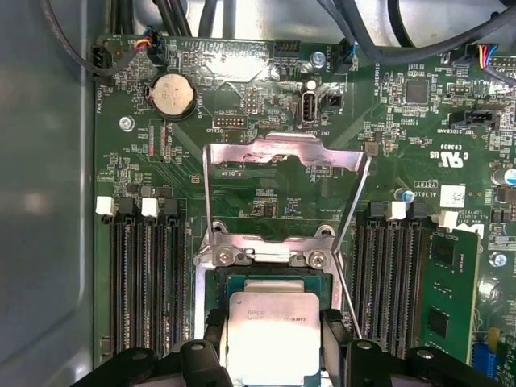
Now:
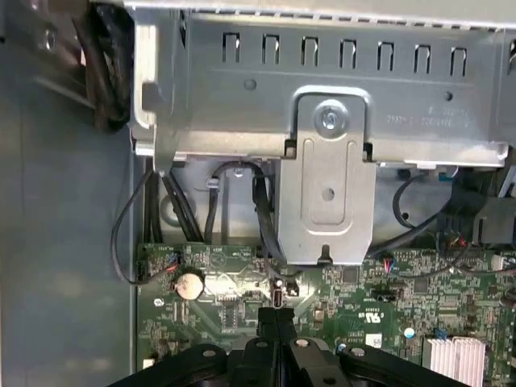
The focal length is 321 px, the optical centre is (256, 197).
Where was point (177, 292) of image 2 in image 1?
[154, 103]
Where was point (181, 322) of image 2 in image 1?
[160, 158]
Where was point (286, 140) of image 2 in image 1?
out of view
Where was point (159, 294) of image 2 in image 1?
[127, 112]
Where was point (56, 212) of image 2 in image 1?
out of view
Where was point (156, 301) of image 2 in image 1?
[122, 121]
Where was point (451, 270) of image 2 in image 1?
out of view
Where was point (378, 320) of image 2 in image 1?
[460, 163]
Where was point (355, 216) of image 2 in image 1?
out of view
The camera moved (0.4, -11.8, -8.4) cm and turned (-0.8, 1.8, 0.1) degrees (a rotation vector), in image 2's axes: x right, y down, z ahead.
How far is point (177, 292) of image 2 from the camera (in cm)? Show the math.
Match in image 1: (154, 103)
Lens distortion: small
Corrected for the turn = (154, 103) rotated by (0.8, -1.8, -0.1) degrees = (142, 97)
Disparity in y = 97 - 292 = -195 px
Pixels from centre = 97 - 197 = -100 px
Depth = (focal length · move down - pixels from centre · move ahead) / disparity = (321 · (-11.8) - (-100) · (-8.4)) / (-195) = (-3787.8 - 840) / (-195) = -4627.8 / (-195) = 23.7 cm
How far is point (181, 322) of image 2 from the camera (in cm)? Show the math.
Match in image 1: (160, 158)
Lens distortion: small
Corrected for the turn = (160, 158) rotated by (0.8, -1.8, -0.1) degrees = (149, 153)
Disparity in y = 153 - 322 = -169 px
Pixels from centre = 153 - 197 = -44 px
Depth = (focal length · move down - pixels from centre · move ahead) / disparity = (321 · (-11.8) - (-44) · (-8.4)) / (-169) = (-3787.8 - 369.6) / (-169) = -4157.4 / (-169) = 24.6 cm
